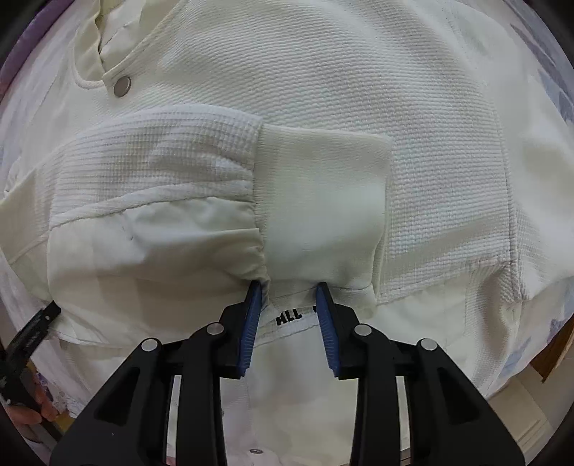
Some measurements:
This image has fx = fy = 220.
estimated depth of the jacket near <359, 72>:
9.5 cm
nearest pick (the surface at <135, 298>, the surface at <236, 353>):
the surface at <236, 353>
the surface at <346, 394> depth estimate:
14.1 cm
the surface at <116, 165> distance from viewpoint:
9.7 cm
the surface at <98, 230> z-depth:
10.0 cm
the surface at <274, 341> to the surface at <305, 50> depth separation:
3.7 cm
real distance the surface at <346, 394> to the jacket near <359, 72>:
22.8 cm
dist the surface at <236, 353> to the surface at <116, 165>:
12.2 cm
